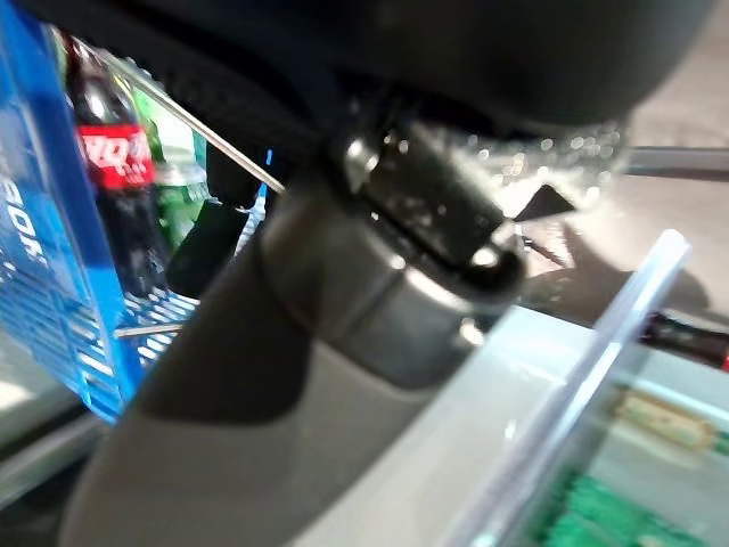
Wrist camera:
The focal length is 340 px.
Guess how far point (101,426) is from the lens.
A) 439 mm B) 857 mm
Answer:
A) 439 mm
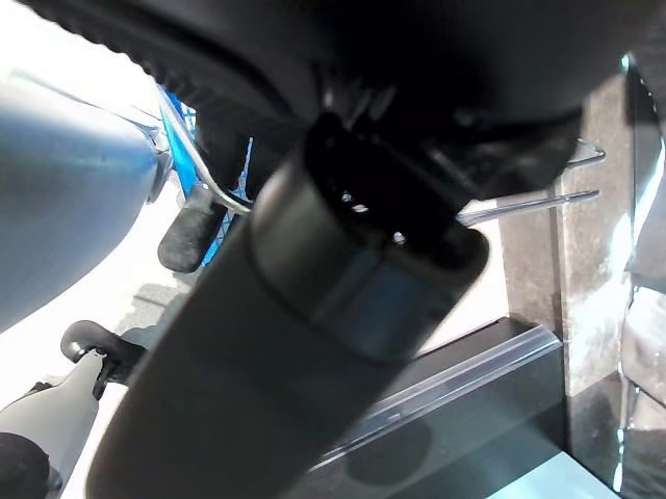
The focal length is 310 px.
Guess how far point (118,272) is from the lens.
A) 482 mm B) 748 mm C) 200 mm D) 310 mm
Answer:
A) 482 mm
